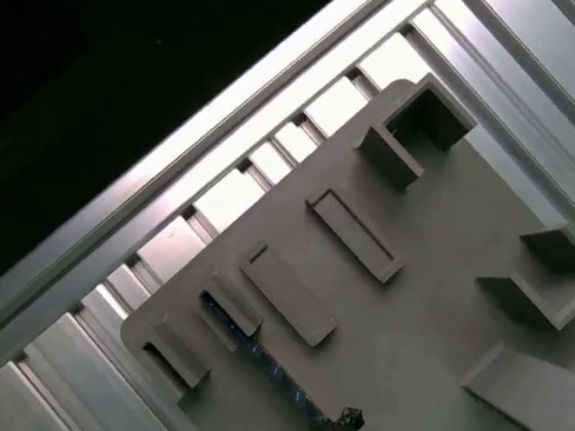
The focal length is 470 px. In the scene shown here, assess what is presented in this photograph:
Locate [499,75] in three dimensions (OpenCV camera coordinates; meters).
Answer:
(0.118, -0.078, 0.261)

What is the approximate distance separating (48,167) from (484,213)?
3.127ft

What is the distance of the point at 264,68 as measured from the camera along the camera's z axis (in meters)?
0.260

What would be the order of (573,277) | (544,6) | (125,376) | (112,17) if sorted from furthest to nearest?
1. (112,17)
2. (544,6)
3. (125,376)
4. (573,277)

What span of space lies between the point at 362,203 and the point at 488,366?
0.106m

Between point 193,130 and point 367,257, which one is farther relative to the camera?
point 193,130

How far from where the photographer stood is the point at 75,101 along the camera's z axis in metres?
1.016

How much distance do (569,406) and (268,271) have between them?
0.459 feet

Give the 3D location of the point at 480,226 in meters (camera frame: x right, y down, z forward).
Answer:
(0.102, 0.006, 0.243)

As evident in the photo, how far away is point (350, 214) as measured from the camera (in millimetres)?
236

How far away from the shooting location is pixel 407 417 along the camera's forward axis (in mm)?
235

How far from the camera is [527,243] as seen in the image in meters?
0.240

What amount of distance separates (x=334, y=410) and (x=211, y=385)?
0.065 metres

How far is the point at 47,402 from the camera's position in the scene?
0.244m

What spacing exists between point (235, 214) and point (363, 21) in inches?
5.09

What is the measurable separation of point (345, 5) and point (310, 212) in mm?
118

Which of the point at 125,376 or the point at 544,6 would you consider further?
the point at 544,6

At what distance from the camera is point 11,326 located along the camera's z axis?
0.248 m

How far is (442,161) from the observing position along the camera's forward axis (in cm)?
24.9

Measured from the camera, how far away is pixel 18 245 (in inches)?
37.09

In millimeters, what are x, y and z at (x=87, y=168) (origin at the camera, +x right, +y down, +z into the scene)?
(-400, -92, 955)

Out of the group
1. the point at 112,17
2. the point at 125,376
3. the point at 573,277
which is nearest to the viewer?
the point at 573,277

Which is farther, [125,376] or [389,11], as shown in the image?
[389,11]
